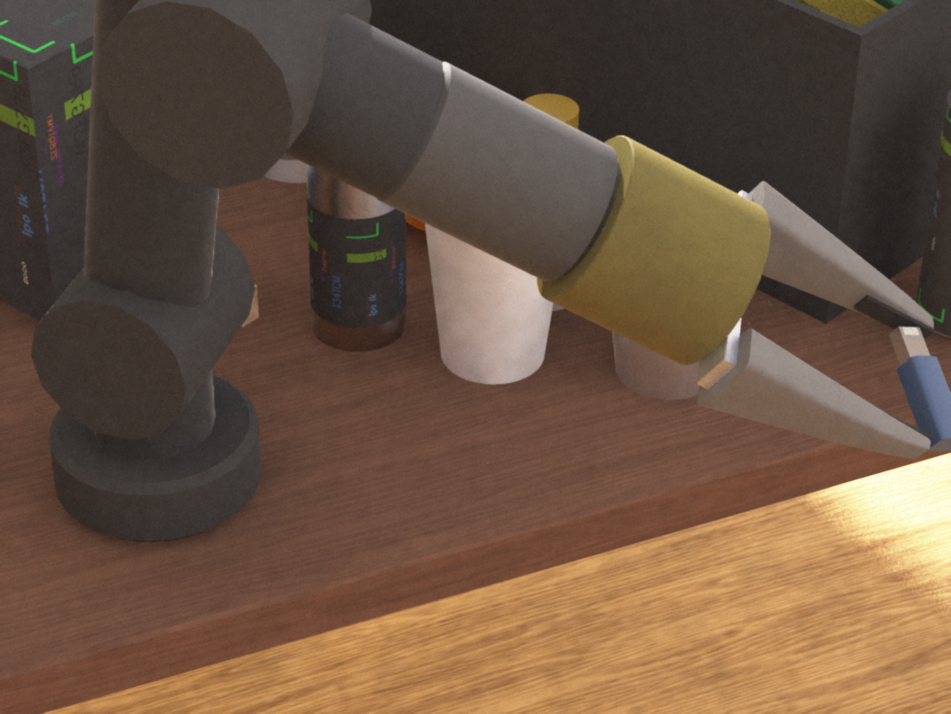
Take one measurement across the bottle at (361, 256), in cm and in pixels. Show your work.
Real span ≈ 4.9 cm
Edges: (309, 258), (405, 256)
Span in the image = √((405 - 309)² + (258 - 256)²) = 96 px
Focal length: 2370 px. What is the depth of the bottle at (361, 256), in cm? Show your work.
Distance = focal length · real span / span in the image = 2370 · 4.9 / 96 = 121.0 cm
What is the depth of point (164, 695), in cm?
193.0
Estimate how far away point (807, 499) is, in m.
2.14
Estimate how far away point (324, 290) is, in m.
1.20
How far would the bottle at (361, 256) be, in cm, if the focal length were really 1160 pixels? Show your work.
Distance = focal length · real span / span in the image = 1160 · 4.9 / 96 = 59.2 cm
